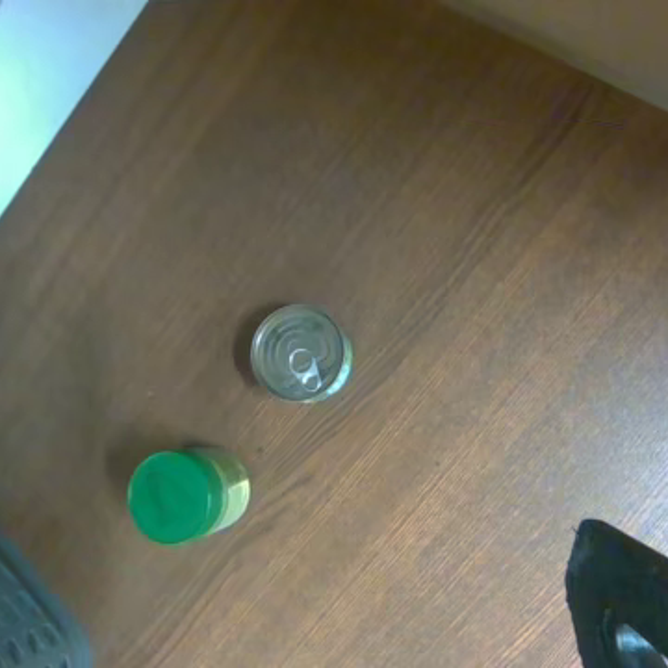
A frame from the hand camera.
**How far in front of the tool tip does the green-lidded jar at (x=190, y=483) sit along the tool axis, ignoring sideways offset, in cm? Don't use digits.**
twenty-seven centimetres

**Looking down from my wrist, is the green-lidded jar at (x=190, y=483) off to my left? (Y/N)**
Y

